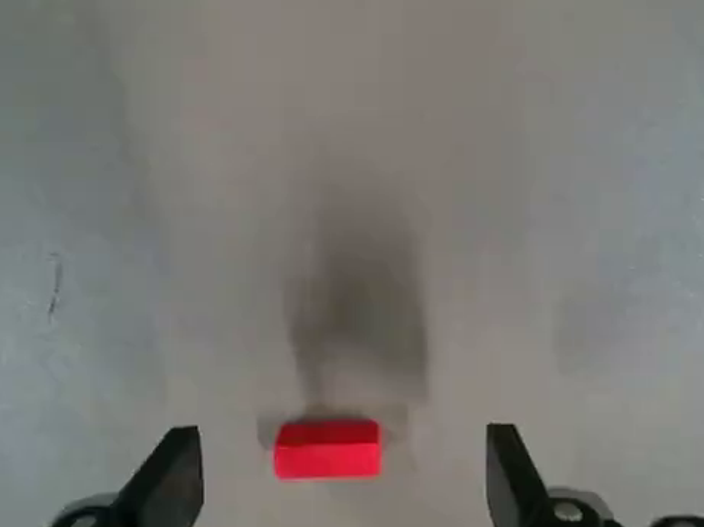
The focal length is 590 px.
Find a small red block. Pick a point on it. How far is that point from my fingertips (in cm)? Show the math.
Where the fingertips would meet: at (348, 439), depth ≈ 15.6 cm
Small red block: at (312, 449), depth ≈ 17.4 cm
Forward = object depth − fingertip depth = 17.4 − 15.6 = 1.8 cm
Right of the fingertips ≈ -1.2 cm
Down from the fingertips ≈ 1.0 cm
Total distance = √(forward² + right² + down²) = √(1.8² + (-1.2)² + 1.0²) = 2.4 cm
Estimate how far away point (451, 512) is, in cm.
18.9
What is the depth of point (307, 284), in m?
0.17
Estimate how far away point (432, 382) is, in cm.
17.9
